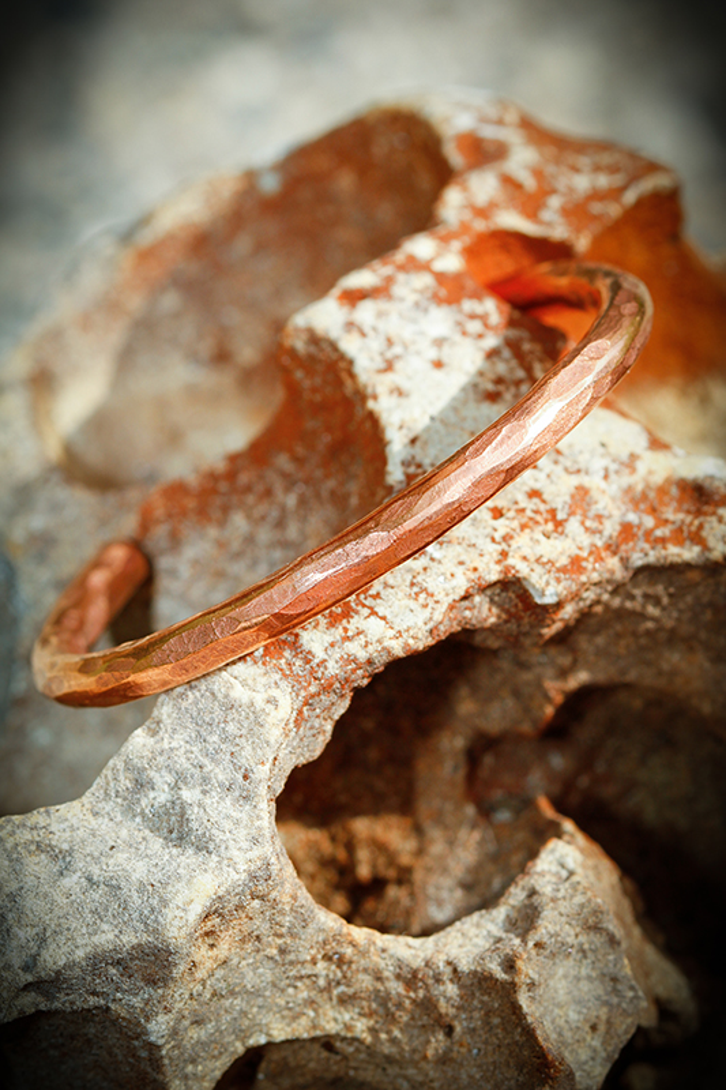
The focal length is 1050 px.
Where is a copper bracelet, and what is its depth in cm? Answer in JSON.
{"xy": [354, 541], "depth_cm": 9.3}
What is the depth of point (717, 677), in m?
0.115
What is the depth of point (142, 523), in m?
0.139
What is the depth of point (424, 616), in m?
0.100
